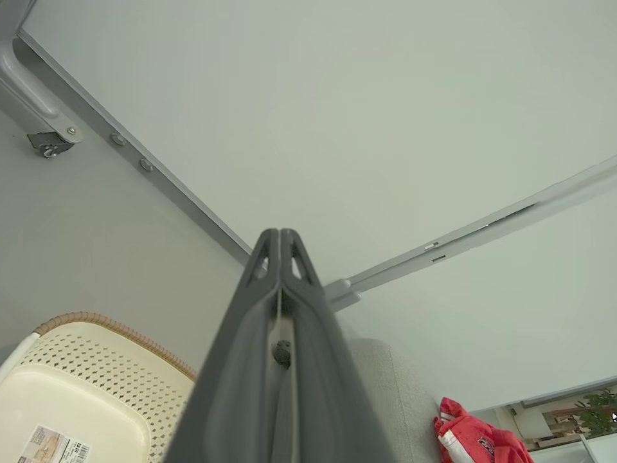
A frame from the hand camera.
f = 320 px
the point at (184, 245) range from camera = 72.9 centimeters.
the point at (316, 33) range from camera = 52.7 centimeters.
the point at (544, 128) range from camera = 64.8 centimeters.
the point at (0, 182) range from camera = 43.1 centimeters.
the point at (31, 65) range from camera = 53.1 centimeters.
